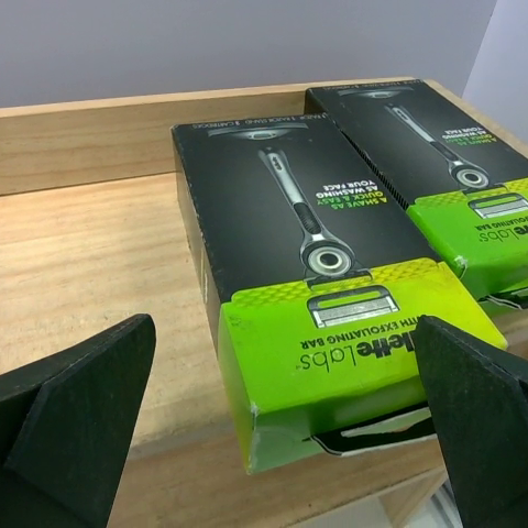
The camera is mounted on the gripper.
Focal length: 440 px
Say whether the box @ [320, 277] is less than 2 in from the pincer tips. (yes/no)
Yes.
